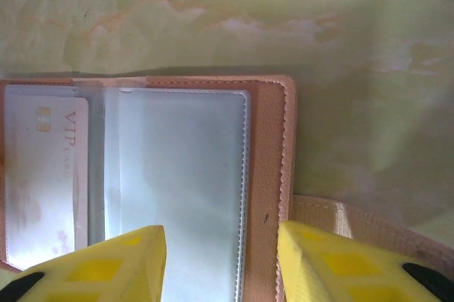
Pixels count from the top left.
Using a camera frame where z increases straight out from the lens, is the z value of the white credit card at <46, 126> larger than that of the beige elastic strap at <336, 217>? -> yes
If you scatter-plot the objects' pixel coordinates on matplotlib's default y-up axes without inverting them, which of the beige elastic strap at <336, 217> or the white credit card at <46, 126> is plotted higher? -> the beige elastic strap
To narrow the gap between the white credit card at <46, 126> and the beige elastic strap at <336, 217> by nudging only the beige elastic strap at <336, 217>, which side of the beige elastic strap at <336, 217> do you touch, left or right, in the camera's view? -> right
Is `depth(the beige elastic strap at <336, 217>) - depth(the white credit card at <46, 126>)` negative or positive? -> negative
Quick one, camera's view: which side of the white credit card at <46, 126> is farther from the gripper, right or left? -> left
